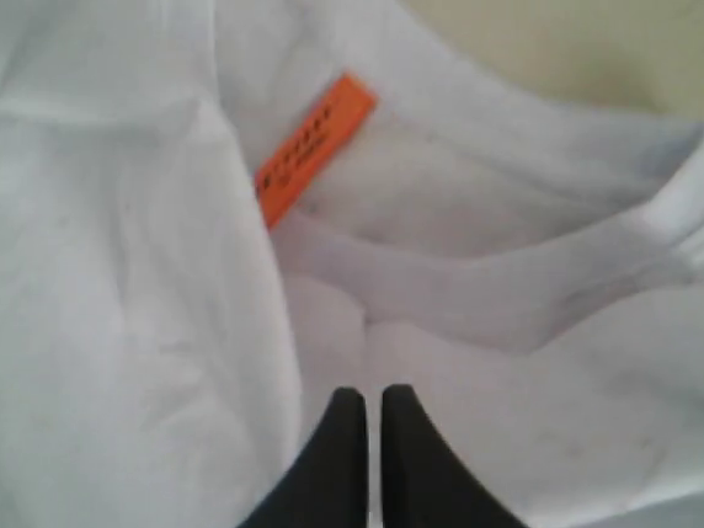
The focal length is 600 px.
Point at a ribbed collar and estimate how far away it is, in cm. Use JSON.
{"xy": [668, 223], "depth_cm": 17.0}
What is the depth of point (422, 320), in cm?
19.2
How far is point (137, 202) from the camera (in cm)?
20.9
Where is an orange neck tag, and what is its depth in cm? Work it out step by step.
Location: (315, 145)
Endpoints: (259, 205), (364, 85)
Size in the image = √((364 - 259)² + (205 - 85)²) = 159 px
Physical size ≈ 5.0 cm
Distance = focal length · physical size / size in the image = 600 · 5.0 / 159 = 18.9 cm
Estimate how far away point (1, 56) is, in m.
0.21
